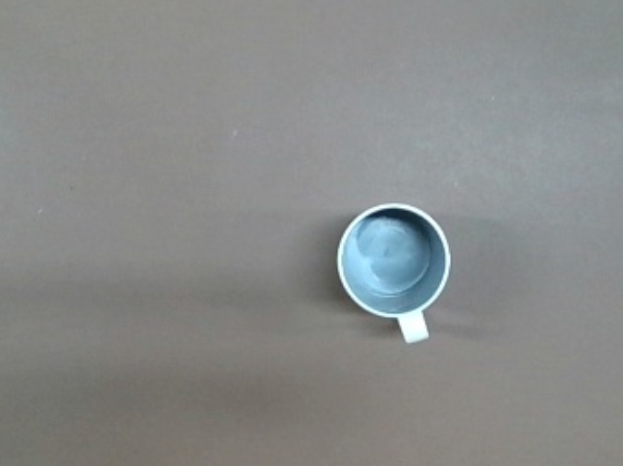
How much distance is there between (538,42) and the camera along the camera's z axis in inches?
23.05

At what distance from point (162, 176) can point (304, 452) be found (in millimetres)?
272

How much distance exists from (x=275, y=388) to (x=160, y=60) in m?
0.299

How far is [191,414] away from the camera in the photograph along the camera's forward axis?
619 millimetres

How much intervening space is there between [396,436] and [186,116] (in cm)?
33.2

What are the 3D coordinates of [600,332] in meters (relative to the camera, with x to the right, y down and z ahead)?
(0.247, 0.086, 0.590)

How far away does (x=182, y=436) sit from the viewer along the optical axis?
620mm

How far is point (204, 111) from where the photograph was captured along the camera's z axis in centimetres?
60.9

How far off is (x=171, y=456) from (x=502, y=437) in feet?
0.965

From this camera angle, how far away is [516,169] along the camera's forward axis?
0.591 meters

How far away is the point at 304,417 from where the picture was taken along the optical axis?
61.2 cm

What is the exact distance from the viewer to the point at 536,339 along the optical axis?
1.950 ft

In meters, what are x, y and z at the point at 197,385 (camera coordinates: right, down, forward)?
(-0.101, 0.136, 0.618)

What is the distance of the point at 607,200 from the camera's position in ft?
1.923

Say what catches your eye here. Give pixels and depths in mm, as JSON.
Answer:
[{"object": "cup", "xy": [391, 258], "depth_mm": 597}]
